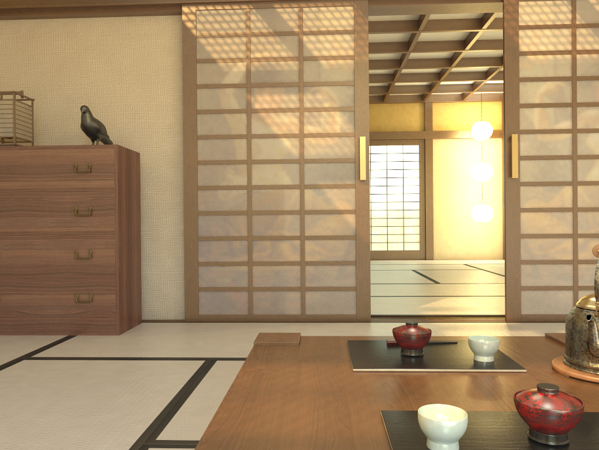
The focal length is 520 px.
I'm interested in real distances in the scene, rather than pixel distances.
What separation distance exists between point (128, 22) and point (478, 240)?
296 inches

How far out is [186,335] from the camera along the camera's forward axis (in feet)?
10.6

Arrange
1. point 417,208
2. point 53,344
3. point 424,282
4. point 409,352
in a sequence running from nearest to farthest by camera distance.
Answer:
point 409,352 → point 53,344 → point 424,282 → point 417,208

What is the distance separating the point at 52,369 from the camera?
97.8 inches

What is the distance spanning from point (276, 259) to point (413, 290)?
2112mm

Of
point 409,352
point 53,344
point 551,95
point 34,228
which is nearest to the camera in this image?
point 409,352

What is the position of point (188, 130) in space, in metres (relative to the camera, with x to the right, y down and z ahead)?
(-0.79, -0.67, 3.69)

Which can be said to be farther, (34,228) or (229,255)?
(229,255)

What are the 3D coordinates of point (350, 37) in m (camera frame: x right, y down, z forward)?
(0.36, -1.32, 3.65)

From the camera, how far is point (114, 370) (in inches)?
96.7

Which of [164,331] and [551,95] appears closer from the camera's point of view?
[164,331]

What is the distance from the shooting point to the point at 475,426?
86 centimetres

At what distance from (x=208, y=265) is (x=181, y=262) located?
0.25m

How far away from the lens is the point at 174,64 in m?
3.81

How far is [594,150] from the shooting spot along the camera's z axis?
11.7 ft

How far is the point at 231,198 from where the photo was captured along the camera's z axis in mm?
3691

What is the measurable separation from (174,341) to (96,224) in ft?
2.90

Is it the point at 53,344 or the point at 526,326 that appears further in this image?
the point at 526,326

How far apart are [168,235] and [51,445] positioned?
7.49 ft

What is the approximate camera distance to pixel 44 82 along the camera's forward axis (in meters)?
3.85

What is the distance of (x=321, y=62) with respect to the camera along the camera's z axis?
12.0ft

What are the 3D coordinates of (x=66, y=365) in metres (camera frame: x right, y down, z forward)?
(-1.15, 0.69, 2.56)

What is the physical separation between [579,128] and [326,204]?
5.98 ft
